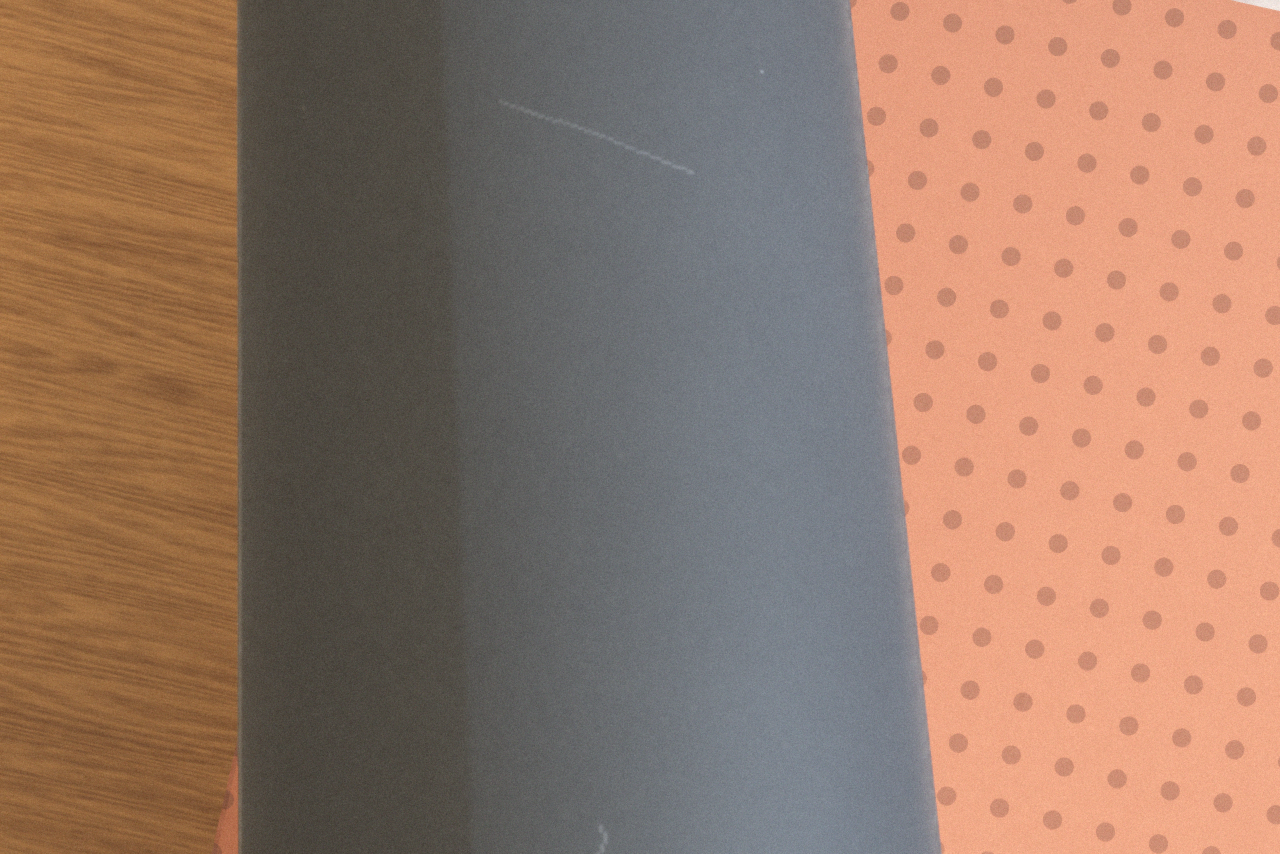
viewer distance to the surface at (1080, 287) = 95.7cm.
the surface at (881, 408) range from camera = 30.2cm.
the surface at (947, 844) observed depth = 95.3cm.
farther-by the surface at (1235, 262) vs the surface at (668, 675) = 69.4cm.
measured distance the surface at (503, 435) to the surface at (947, 844) = 70.7cm.
the surface at (396, 10) depth value = 29.6cm.
depth of the surface at (503, 435) = 27.2cm.
